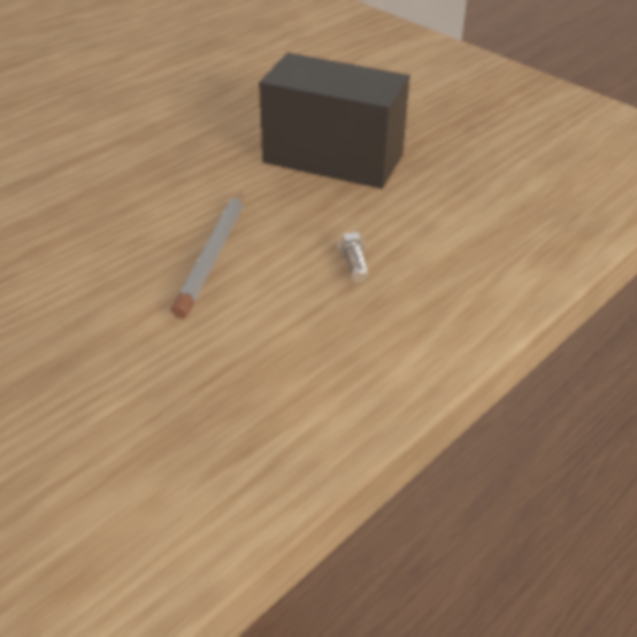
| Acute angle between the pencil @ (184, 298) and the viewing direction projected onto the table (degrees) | 12 deg |
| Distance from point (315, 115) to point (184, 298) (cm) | 13.8 cm |
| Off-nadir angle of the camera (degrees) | 48 deg |
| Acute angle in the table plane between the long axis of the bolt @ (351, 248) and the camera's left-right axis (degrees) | 82 deg |
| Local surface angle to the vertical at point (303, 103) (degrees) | 0 deg |
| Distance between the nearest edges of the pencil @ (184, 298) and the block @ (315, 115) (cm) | 3.7 cm |
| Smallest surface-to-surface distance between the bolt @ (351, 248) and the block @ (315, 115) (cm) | 5.8 cm |
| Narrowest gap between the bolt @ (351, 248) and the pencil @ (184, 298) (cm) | 5.7 cm |
